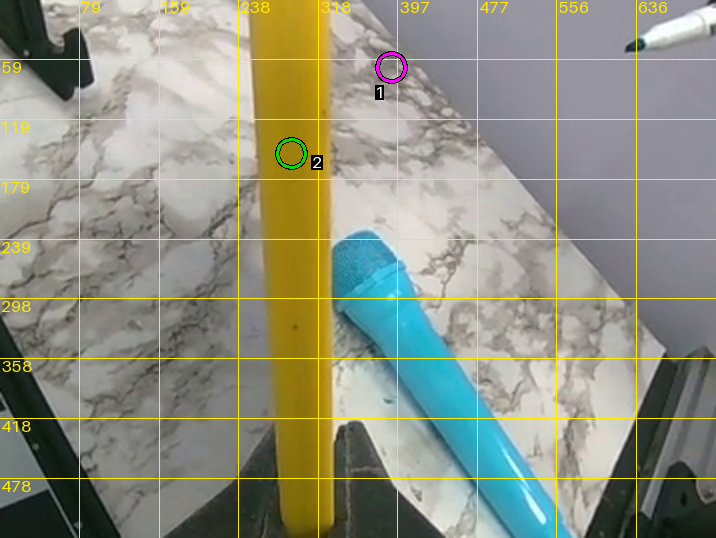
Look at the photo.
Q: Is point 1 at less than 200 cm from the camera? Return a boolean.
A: true
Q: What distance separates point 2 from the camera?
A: ~7 cm
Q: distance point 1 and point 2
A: ~72 cm
